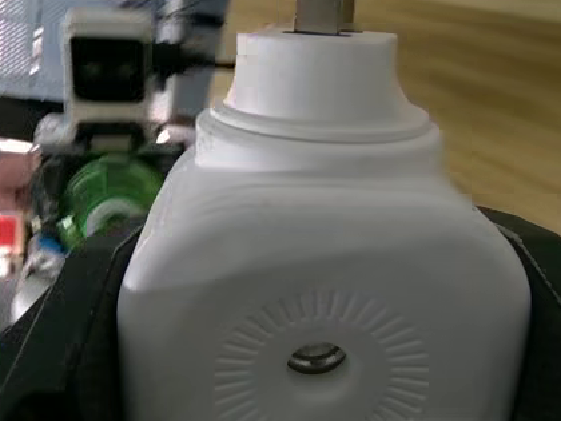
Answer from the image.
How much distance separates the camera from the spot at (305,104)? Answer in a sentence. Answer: The camera sees the spot at (305,104) at a depth of 6.9 cm.
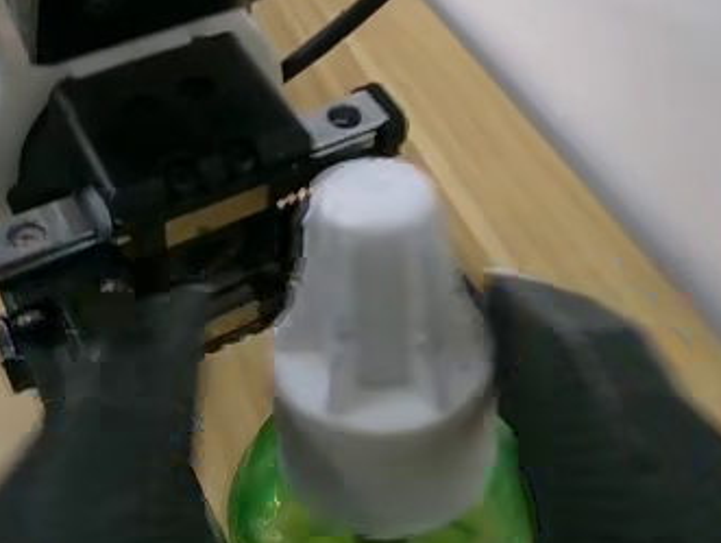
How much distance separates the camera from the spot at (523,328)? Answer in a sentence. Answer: The camera sees the spot at (523,328) at a depth of 8.8 cm.
